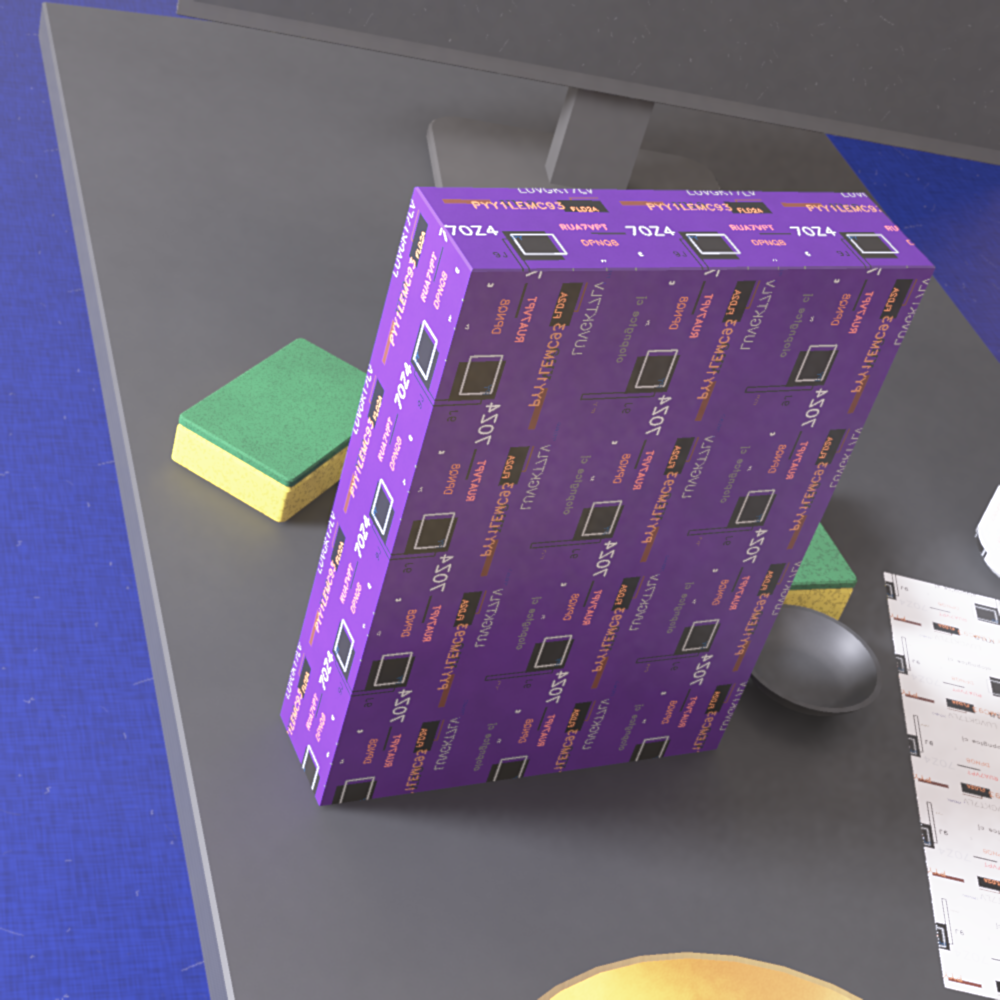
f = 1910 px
Please tell me whether the monitor located at (679, 60) or the bowl located at (816, 664) is farther from the camera. Answer: monitor
Please tell me whether the box located at (585, 475) or the sponge located at (275, 429) is farther from the camera. Answer: sponge
Please tell me whether the spot at (804, 222) or the spot at (294, 457) is farther from the camera. Answer: spot at (294, 457)
Please tell me whether the spot at (410, 612) or the spot at (332, 357) is farther from the camera. Answer: spot at (332, 357)
Please tell me whether the spot at (352, 395) or the spot at (680, 247) is farther from the camera. Answer: spot at (352, 395)
Camera distance of the spot at (62, 129) (inches)? Just the number. Answer: 50.0
How much is the distance from the box located at (585, 475) to the bowl located at (816, 664) (inches)? Just the number. Answer: 11.2
